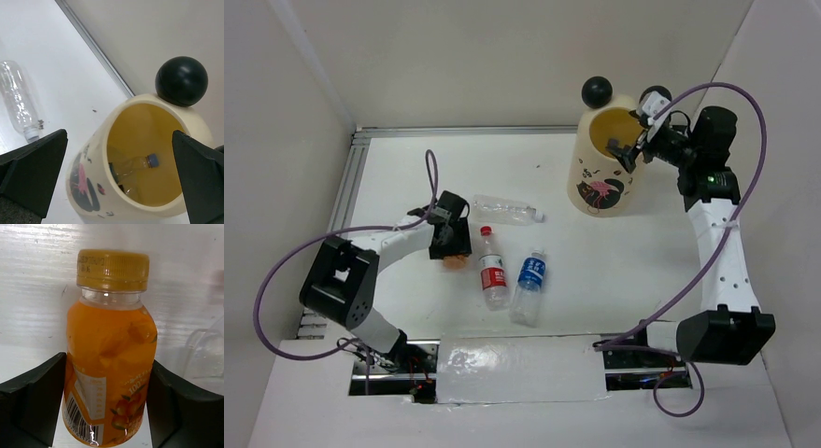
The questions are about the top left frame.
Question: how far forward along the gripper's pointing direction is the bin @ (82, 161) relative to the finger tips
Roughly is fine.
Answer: 3 inches along the approach axis.

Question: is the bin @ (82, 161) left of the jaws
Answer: Yes.

